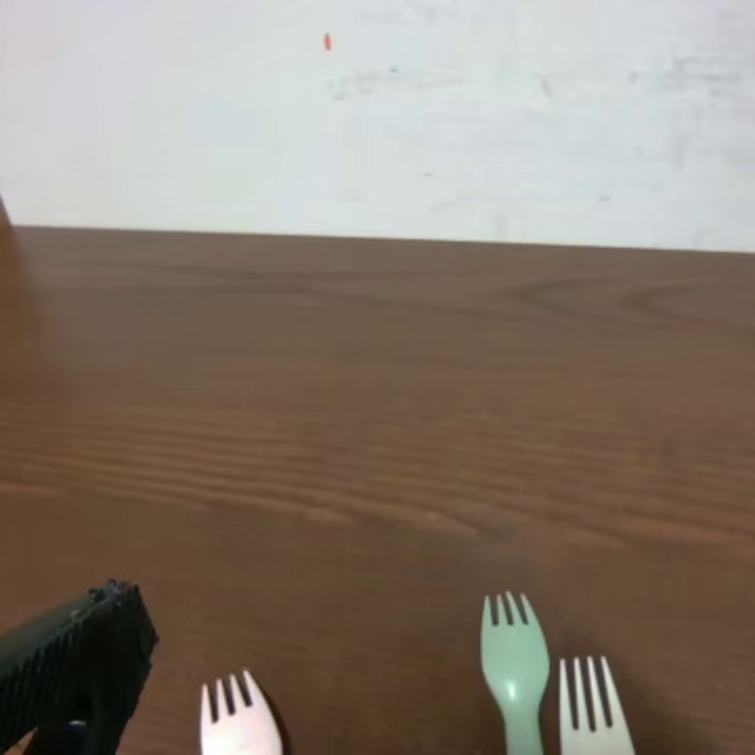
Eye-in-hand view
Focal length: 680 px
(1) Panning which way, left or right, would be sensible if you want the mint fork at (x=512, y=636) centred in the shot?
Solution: right
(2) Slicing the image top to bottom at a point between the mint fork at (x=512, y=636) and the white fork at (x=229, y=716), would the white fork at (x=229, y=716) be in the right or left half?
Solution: left
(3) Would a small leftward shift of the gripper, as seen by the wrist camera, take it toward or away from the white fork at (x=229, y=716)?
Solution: toward
